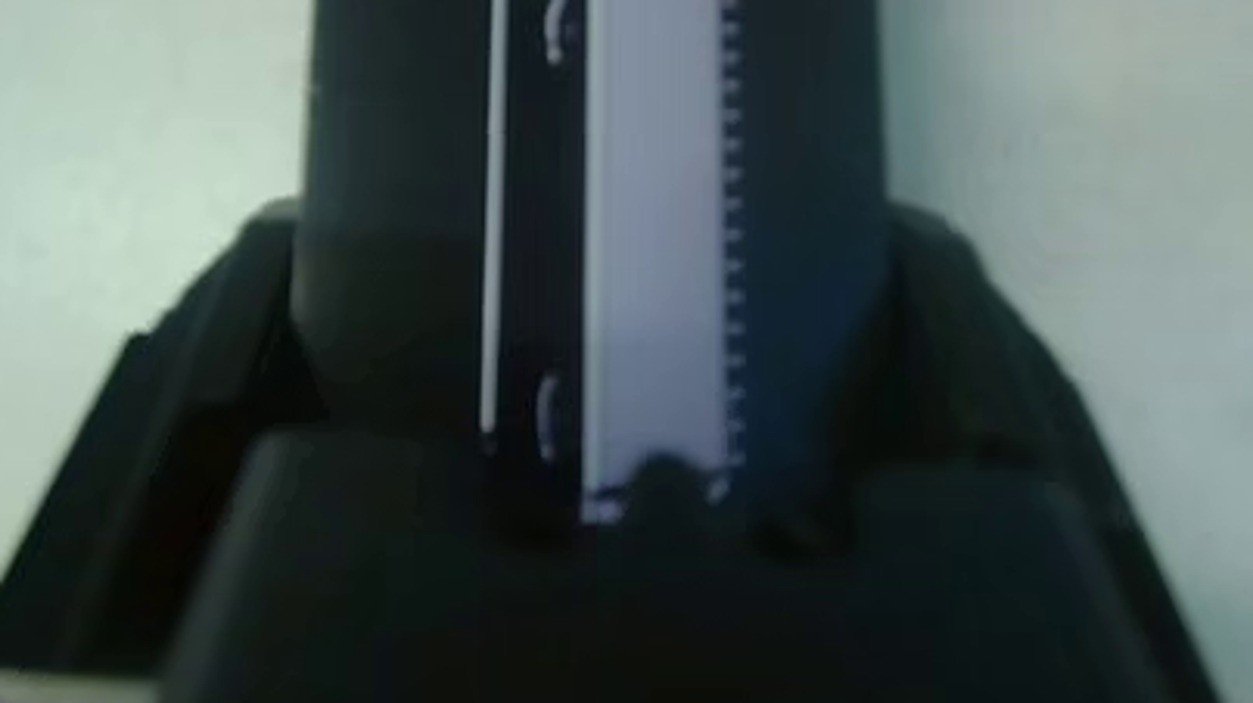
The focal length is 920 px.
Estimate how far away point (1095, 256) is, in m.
0.124
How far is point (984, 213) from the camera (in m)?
0.126
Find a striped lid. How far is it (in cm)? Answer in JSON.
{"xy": [648, 35], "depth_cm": 8.7}
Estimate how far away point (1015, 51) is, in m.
0.129
